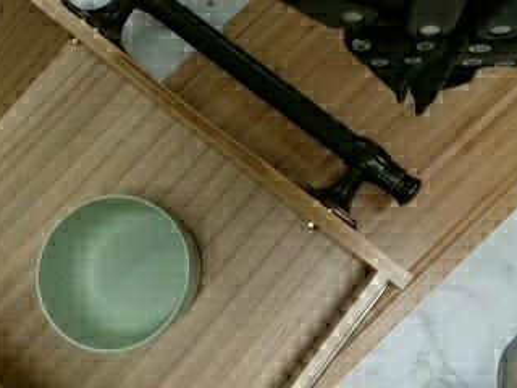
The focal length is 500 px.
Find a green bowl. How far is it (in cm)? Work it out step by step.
Pixel: (113, 270)
Edge pixels: (62, 220), (166, 324)
Size in the image = sqrt((166 - 62)**2 + (324 - 220)**2) = 147 px
Real size ~ 11.3 cm
Depth = focal length * real size / size in the image = 500 * 11.3 / 147 = 38.4 cm
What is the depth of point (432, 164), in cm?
43.2
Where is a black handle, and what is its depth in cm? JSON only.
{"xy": [288, 97], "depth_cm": 37.3}
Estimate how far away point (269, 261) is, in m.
0.41
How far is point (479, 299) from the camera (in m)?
0.43
